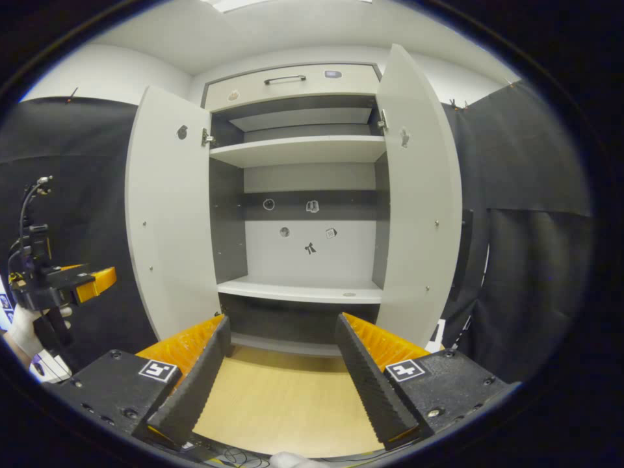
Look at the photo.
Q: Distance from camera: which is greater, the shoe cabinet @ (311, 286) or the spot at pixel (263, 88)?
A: The shoe cabinet @ (311, 286).
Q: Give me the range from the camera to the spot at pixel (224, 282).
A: About 65.4 cm.
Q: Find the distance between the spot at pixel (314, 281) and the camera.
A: About 76.2 cm.
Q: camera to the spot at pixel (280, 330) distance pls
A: About 73.6 cm.
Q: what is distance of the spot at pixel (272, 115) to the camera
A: About 57.9 cm.
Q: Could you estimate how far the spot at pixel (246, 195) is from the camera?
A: About 81.2 cm.
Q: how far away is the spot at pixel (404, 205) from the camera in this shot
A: About 37.3 cm.
